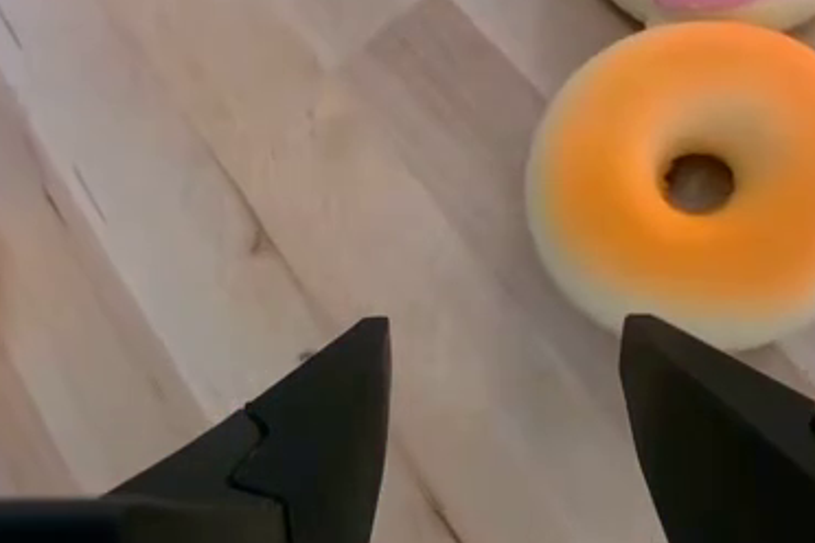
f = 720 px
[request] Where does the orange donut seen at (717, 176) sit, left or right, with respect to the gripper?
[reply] right
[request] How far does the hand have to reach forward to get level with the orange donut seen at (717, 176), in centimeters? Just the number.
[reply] 8.0
